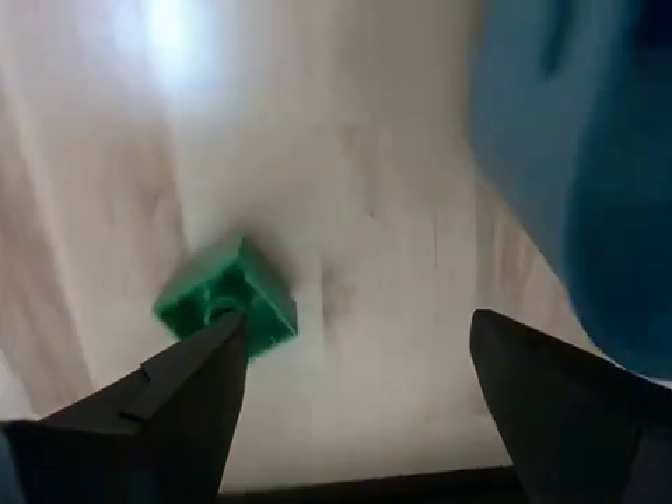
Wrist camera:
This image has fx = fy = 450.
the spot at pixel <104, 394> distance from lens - 6cm
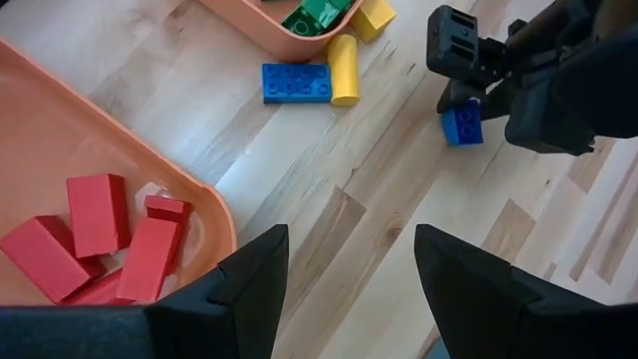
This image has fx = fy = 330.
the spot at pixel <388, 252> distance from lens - 33cm
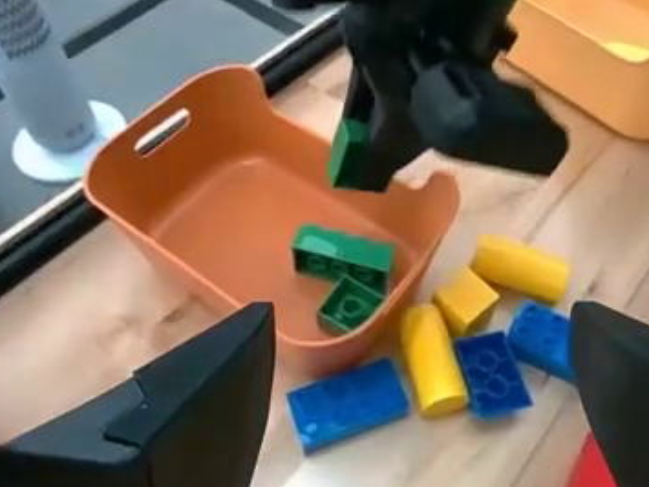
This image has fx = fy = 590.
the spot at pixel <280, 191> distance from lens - 45cm
